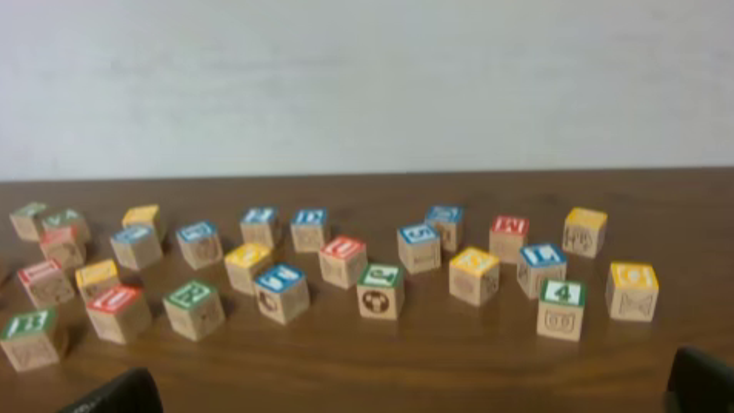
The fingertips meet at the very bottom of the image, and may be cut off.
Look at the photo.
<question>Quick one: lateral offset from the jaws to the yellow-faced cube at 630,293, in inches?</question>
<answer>6.4 inches to the right</answer>
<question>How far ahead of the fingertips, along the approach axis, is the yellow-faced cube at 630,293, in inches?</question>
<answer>9.2 inches</answer>
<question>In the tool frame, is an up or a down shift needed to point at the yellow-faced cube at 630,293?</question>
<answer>down</answer>
